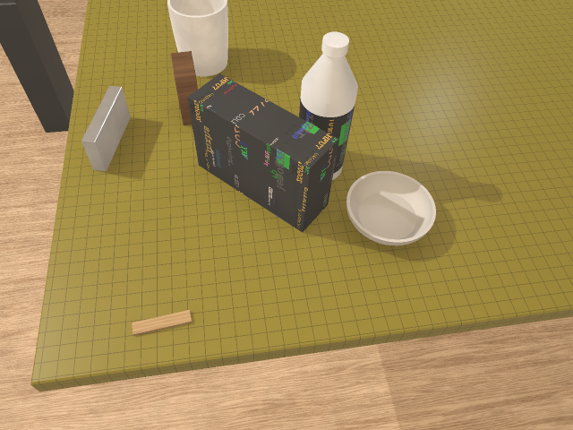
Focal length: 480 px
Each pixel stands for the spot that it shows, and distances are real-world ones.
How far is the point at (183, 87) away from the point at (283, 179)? 23 cm
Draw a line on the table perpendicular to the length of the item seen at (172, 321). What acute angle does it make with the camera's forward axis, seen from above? 15 degrees
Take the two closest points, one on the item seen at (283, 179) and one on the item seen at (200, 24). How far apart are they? 15 cm
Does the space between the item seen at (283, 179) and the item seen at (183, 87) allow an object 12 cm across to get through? Nope
